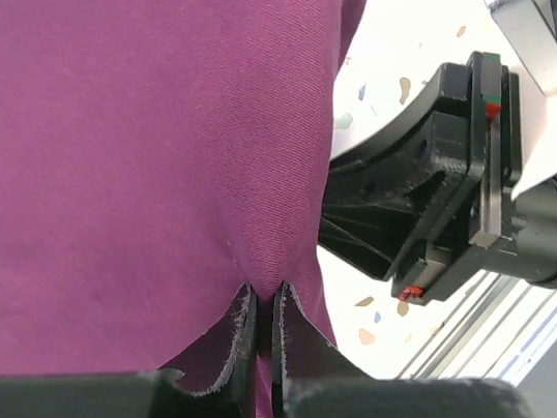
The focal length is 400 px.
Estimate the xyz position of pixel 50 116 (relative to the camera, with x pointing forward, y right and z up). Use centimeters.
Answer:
(13.7, -7.6, 3.1)

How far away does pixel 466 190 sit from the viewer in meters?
0.133

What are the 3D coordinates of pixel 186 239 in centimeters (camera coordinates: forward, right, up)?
(14.6, -3.3, -1.1)

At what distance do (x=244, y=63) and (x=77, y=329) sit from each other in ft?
0.404

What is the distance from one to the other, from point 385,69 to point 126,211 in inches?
8.31

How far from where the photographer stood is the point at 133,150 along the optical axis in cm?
13.8

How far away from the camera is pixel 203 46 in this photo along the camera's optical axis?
0.120 metres

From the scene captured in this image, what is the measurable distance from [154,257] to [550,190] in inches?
5.91

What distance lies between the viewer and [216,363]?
0.248 ft

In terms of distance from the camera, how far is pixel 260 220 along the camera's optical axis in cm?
12.4

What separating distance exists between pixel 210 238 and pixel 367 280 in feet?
0.664

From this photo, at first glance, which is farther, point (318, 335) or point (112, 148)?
point (112, 148)

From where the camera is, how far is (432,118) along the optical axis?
13.7 centimetres

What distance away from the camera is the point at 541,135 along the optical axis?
0.113 m

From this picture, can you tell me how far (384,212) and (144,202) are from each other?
0.104 m

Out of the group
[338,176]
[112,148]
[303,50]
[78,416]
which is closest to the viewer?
[78,416]

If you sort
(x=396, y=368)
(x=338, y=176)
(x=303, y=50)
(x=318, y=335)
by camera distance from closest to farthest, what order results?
(x=318, y=335), (x=303, y=50), (x=338, y=176), (x=396, y=368)

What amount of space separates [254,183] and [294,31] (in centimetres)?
4.5

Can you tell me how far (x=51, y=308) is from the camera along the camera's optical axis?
0.159 m

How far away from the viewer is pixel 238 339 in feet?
0.293

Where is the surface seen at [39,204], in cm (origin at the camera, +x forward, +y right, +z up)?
(14.6, -8.5, 0.2)

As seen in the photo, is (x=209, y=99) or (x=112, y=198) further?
(x=112, y=198)

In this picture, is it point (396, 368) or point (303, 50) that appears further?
point (396, 368)
